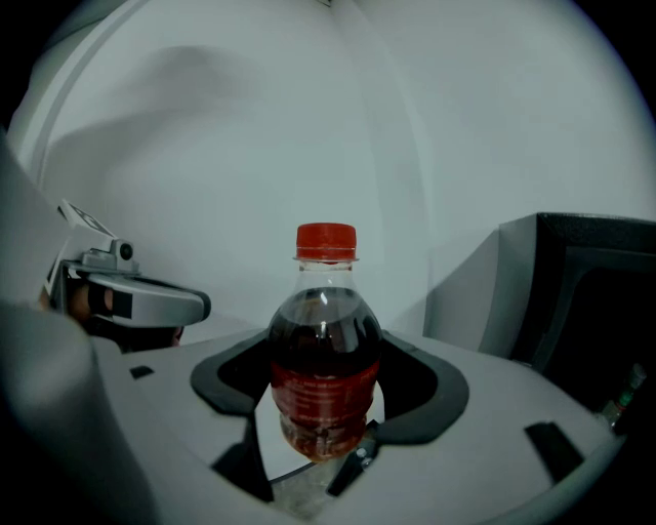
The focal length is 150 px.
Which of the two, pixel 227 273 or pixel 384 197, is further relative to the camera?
pixel 384 197

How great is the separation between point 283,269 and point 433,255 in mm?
401

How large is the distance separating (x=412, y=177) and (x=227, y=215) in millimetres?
459

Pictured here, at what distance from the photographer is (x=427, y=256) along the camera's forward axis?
374 mm

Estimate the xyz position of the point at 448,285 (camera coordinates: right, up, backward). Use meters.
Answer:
(0.365, -0.089, -0.391)

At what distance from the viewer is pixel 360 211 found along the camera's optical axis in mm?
426

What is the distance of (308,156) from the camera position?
0.327 meters

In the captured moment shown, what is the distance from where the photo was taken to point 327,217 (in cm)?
36.7

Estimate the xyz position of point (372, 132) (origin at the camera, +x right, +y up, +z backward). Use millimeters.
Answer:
(153, 416, -428)

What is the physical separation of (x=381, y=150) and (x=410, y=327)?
1.888 ft

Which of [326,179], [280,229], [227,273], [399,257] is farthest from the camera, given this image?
[399,257]

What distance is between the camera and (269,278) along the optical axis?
0.979 ft

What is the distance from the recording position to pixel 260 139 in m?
0.264

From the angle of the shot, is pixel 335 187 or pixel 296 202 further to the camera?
pixel 335 187

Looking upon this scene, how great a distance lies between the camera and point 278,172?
0.294m

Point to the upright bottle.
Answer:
(326, 338)

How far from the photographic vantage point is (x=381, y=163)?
432 mm

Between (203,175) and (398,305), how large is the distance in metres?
0.601
